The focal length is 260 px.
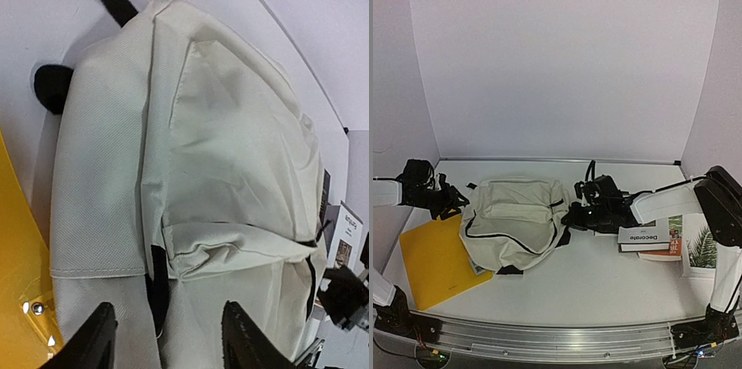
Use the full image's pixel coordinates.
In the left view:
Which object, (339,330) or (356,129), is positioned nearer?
(339,330)

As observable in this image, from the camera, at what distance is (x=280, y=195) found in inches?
9.52

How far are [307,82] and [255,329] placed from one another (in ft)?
1.709

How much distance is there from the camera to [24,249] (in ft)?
0.449

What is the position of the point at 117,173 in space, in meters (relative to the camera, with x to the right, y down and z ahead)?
(-0.038, -0.006, 0.146)

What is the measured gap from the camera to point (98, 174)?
0.453 ft

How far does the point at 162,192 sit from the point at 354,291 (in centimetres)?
32.1

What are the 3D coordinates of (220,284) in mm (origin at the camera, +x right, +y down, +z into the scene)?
(31, 85, 213)

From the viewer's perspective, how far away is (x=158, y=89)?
0.527ft

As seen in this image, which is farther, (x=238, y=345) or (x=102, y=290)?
(x=102, y=290)

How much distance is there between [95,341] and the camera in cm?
6.4

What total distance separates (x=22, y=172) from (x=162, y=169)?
0.287 feet

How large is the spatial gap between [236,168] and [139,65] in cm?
11.3

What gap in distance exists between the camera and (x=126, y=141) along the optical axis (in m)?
0.150

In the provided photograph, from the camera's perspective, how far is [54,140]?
5.87 inches

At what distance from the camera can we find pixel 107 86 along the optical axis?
0.461 ft

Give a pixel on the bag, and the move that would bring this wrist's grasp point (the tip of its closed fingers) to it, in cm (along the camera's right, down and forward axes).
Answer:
(225, 154), offset (3.7, -7.4, 11.4)

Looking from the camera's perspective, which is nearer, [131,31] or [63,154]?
[63,154]
